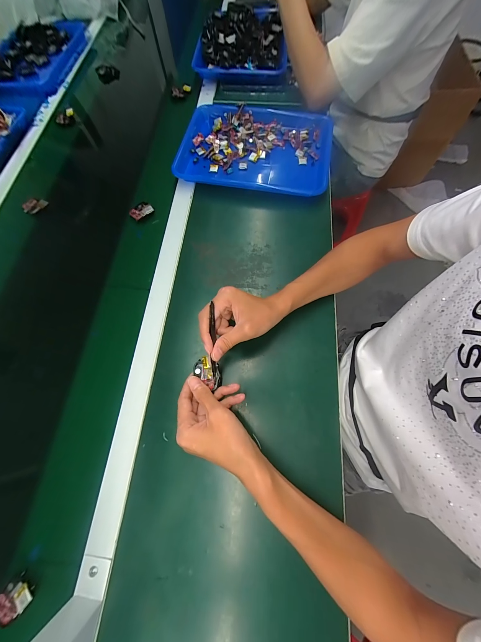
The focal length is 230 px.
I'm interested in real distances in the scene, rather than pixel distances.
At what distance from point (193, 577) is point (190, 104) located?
96.6cm

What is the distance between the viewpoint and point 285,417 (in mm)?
353

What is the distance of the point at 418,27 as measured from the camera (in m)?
0.48

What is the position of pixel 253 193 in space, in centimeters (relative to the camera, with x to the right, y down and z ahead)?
(2.9, -28.2, 50.9)

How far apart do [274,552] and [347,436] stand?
245mm

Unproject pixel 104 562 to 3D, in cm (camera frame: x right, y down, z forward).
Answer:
(-17.8, 31.4, 30.1)

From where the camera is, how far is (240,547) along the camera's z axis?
30.2 cm

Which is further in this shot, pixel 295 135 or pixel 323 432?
pixel 295 135

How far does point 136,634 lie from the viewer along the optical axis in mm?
278

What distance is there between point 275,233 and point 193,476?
44.6 centimetres

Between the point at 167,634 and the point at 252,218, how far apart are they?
637 mm

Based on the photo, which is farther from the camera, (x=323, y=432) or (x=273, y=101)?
(x=273, y=101)

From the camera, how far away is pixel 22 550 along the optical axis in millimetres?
318

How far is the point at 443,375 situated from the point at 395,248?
213mm

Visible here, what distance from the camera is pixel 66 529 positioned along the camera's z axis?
0.33 meters

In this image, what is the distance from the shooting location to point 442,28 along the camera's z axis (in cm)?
49.1

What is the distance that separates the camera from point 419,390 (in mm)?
299

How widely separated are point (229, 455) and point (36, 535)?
323 mm

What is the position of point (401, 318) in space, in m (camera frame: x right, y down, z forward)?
(0.251, -0.003, 0.360)

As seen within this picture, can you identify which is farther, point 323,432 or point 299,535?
point 323,432

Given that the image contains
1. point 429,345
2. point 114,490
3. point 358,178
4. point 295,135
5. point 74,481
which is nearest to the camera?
point 429,345

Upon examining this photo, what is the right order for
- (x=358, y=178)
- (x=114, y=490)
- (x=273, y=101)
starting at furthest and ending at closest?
1. (x=358, y=178)
2. (x=273, y=101)
3. (x=114, y=490)

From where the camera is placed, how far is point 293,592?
0.922 feet
